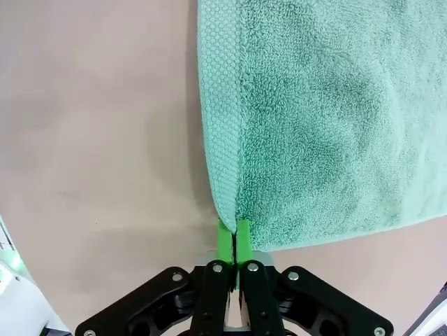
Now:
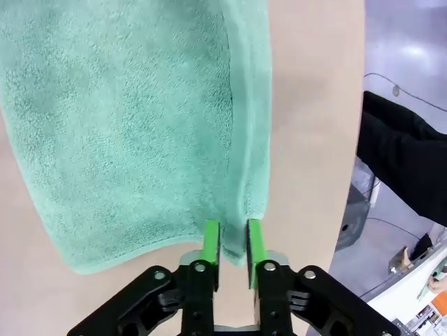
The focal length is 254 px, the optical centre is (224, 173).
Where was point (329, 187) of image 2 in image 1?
out of view
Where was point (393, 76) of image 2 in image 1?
out of view
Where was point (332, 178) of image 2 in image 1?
out of view
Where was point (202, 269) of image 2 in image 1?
on the gripper
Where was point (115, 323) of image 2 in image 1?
on the gripper
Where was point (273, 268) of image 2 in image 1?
on the gripper
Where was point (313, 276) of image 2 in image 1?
on the gripper
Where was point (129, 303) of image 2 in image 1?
on the gripper
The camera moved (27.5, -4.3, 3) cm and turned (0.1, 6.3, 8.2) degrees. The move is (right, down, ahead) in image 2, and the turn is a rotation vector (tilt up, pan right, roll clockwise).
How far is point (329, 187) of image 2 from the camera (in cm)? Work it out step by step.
In image 1: out of view, so can't triangulate
Estimated depth ≈ 22.7 cm
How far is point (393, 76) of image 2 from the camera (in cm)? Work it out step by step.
In image 1: out of view, so can't triangulate
Estimated depth ≈ 129.9 cm
